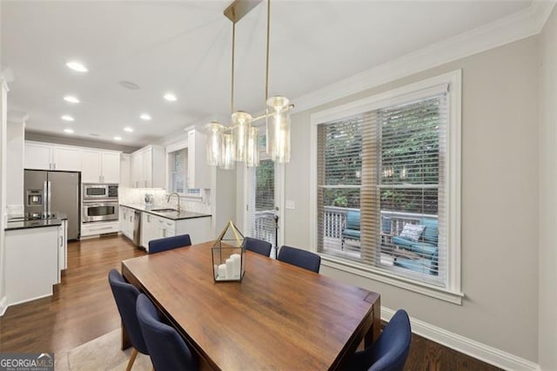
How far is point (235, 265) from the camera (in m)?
1.48
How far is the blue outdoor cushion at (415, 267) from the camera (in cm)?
212.1
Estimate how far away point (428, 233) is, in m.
2.04
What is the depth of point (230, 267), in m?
1.47
